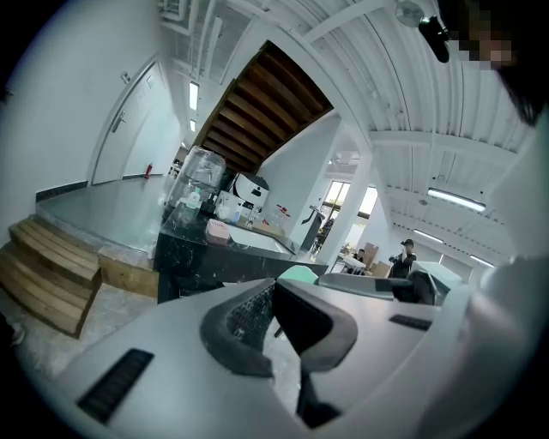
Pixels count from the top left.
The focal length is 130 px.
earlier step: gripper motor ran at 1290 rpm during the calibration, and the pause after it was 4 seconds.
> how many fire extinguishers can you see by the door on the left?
just one
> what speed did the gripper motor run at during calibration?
1290 rpm
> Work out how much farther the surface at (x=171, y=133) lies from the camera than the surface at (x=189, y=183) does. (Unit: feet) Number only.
3.5
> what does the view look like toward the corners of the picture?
the corners go dark and the view is curved, like a fisheye lens.
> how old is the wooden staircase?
can't tell the staircase's age from a photo.
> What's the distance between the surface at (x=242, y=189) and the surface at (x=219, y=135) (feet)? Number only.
4.1
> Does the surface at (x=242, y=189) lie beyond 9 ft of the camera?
No
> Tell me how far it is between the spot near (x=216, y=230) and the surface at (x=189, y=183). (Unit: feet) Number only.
4.3
